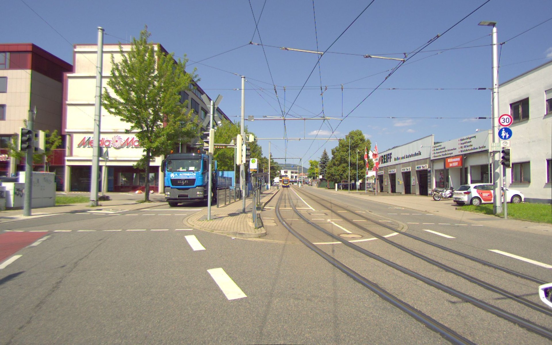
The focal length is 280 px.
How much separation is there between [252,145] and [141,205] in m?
39.1

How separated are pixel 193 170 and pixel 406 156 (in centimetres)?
3138

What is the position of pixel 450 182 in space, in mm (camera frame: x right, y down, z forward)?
(17427, 734, 28691)

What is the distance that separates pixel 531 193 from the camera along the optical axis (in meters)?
19.0

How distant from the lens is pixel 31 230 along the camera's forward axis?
7.91m

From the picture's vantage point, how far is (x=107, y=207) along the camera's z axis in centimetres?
1384

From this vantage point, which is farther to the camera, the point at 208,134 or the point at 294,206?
the point at 294,206

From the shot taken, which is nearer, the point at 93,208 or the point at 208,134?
the point at 208,134

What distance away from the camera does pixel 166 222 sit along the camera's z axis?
9341 mm

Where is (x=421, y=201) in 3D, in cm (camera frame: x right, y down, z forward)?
(1128, 203, 2234)

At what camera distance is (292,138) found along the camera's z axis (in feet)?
75.6

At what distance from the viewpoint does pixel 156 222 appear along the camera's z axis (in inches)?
371

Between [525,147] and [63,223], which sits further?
[525,147]

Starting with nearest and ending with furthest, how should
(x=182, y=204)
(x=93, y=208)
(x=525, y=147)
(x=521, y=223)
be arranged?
(x=521, y=223)
(x=93, y=208)
(x=182, y=204)
(x=525, y=147)

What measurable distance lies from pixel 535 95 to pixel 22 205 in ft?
93.5

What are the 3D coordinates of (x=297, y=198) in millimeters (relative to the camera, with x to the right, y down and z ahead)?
(1697, 1999, 24973)

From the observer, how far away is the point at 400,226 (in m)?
10.0

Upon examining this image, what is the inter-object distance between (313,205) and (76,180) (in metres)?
40.0

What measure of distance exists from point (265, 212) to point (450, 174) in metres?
23.7

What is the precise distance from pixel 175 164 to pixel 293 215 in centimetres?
876

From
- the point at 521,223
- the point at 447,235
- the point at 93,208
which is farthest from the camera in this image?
the point at 93,208

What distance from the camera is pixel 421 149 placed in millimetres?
34043

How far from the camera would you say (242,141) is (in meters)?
13.7
